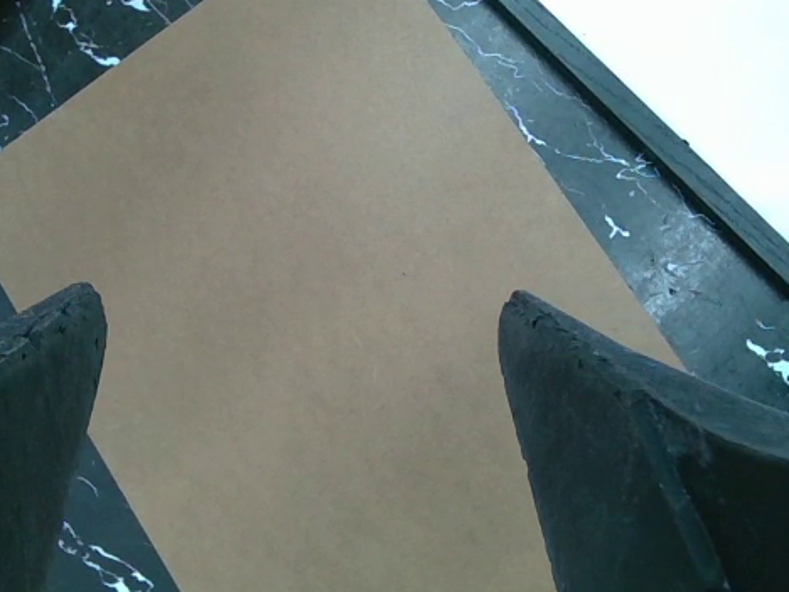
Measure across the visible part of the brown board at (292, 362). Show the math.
Physical size ≈ 30.1 cm
Edges: (120, 483), (552, 180)
Apparent size = √((552 - 120)² + (483 - 180)²) = 528 px
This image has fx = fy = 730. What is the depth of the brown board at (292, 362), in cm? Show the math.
Depth = focal length × physical size / apparent size = 730 × 30.1 / 528 = 41.6 cm
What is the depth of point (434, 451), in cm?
39.6
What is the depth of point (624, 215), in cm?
38.4
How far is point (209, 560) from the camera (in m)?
0.416
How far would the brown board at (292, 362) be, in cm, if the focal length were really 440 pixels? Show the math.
Depth = focal length × physical size / apparent size = 440 × 30.1 / 528 = 25.1 cm
